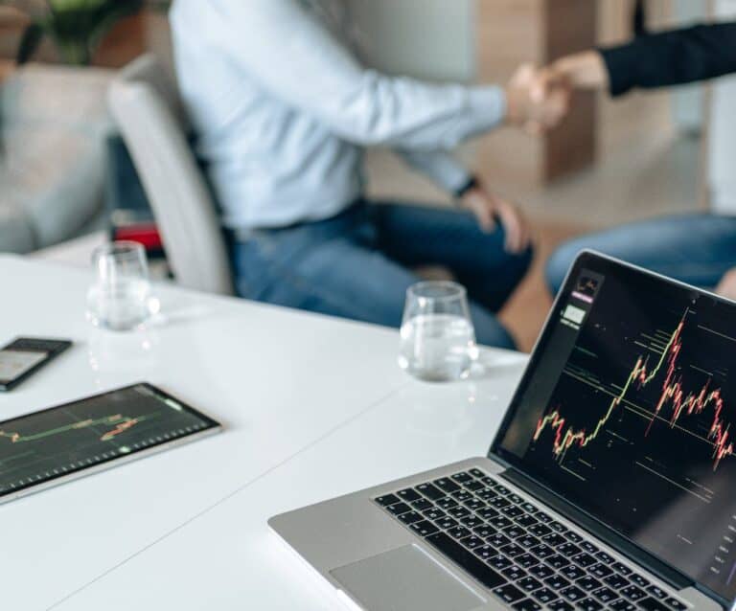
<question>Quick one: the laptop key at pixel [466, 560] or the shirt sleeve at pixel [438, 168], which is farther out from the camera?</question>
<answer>shirt sleeve</answer>
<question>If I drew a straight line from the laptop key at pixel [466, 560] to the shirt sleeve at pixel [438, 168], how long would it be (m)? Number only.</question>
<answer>1.364</answer>
